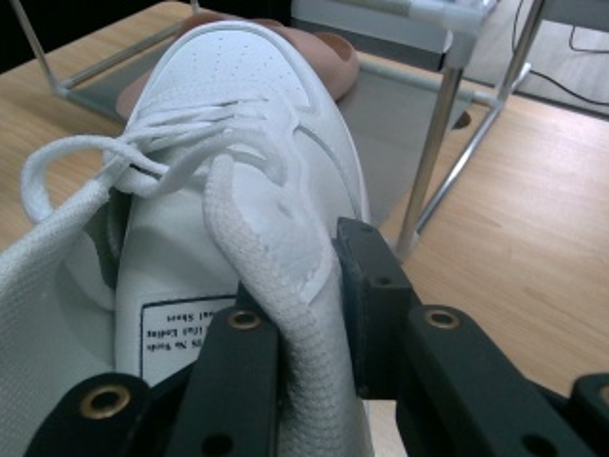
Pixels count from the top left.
the spot at (360, 301) distance from lens - 8cm
3D distance between the spot at (547, 113) and the spot at (6, 195) - 58cm
deeper of the spot at (547, 113) and the spot at (136, 278) - the spot at (547, 113)
z offset the spot at (120, 58) from the spot at (6, 195) - 17cm
camera-to-spot at (82, 324) distance - 10cm
the spot at (63, 23) distance from lens - 82cm
measured distance the spot at (82, 324) to the spot at (63, 23) - 95cm
